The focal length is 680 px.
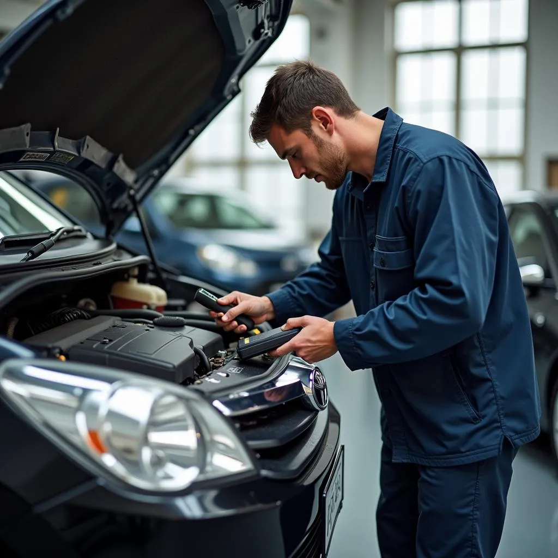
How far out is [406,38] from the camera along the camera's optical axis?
1256cm

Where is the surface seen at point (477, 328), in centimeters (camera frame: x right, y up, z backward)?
(44, -11, -150)

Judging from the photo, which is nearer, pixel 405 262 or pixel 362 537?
pixel 405 262

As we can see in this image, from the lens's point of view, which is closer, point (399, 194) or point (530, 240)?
point (399, 194)

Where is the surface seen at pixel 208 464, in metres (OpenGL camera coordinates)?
(-0.13, -0.35, -1.28)

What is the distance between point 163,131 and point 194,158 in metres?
11.9

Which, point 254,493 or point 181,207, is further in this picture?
point 181,207

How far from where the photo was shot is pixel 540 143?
11.5 m

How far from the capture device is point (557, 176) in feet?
37.3

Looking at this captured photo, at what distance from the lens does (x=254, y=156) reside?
13672mm

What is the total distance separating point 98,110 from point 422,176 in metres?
1.12

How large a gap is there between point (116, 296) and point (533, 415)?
1.41m

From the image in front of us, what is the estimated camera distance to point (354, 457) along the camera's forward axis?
318 centimetres

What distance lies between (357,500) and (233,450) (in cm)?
159

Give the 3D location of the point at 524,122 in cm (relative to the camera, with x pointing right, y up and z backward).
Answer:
(429, 273, -1180)

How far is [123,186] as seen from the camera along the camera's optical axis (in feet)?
8.27

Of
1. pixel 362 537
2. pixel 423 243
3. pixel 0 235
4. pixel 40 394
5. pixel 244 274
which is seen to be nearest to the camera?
pixel 40 394

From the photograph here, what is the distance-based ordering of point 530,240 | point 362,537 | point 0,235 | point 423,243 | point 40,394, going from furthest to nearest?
point 530,240
point 362,537
point 0,235
point 423,243
point 40,394

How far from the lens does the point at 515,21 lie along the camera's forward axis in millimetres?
11703

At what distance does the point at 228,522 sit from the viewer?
124 cm

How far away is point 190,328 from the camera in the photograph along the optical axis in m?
2.03

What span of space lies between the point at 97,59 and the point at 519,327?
1351 millimetres

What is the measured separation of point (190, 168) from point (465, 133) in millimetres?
5595
